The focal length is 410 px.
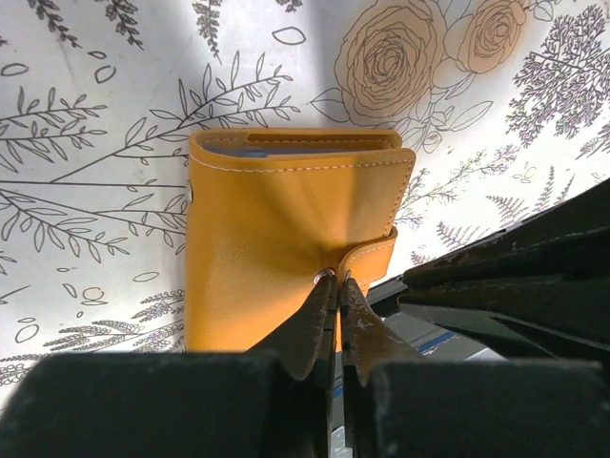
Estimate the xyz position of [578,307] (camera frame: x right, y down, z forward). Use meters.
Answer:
(0.057, 0.017, 0.080)

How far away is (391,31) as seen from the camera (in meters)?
0.12

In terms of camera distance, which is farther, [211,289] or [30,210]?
[211,289]

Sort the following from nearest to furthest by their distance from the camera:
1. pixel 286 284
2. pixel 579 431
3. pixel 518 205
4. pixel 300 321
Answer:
pixel 579 431 < pixel 300 321 < pixel 286 284 < pixel 518 205

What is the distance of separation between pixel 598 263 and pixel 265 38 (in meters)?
0.10

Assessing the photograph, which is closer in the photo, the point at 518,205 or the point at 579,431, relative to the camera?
the point at 579,431

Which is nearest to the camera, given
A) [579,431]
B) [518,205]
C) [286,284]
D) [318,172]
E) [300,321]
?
[579,431]

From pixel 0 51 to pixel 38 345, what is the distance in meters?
0.10

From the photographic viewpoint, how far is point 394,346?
0.08 metres

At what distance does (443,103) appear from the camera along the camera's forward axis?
0.15 m

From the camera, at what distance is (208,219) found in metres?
0.12

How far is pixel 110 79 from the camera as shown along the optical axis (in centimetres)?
10.1

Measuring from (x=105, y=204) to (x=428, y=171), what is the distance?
0.390ft

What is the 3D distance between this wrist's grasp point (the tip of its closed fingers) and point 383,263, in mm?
27

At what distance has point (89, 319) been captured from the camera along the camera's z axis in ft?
0.48

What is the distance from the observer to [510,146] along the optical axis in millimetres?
180

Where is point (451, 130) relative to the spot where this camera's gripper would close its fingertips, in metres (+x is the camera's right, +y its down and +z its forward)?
(0.046, -0.059, 0.009)

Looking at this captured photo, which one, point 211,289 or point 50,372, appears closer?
point 50,372

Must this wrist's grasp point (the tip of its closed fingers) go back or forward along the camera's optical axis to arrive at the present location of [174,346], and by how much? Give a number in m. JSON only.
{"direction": "forward", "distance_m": 0.024}

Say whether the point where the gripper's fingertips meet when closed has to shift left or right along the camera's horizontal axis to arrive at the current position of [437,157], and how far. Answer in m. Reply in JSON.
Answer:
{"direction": "right", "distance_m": 0.043}

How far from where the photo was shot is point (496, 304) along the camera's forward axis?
100mm

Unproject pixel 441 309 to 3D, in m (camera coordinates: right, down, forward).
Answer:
(0.040, 0.024, 0.117)

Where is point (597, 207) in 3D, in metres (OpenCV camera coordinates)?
(0.066, -0.005, 0.087)

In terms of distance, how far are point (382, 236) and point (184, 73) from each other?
8.7cm

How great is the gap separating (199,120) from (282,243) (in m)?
0.04

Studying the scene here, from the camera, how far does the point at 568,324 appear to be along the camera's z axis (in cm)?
8.1

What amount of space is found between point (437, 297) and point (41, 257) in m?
0.12
